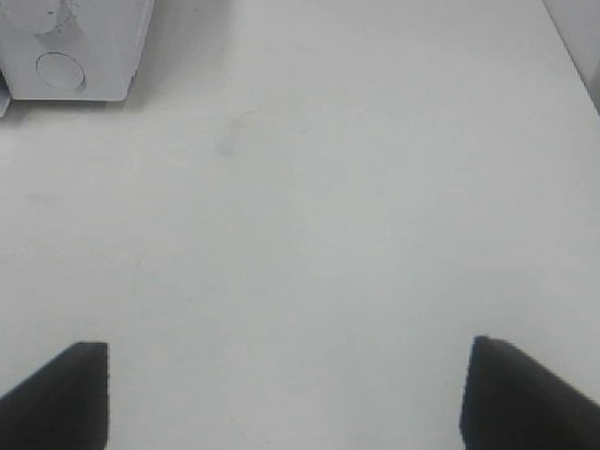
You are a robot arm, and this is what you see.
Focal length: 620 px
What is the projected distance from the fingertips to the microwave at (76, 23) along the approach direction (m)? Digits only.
0.378

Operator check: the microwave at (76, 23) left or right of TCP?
left

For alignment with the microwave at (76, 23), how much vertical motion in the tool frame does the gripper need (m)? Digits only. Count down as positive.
-0.045

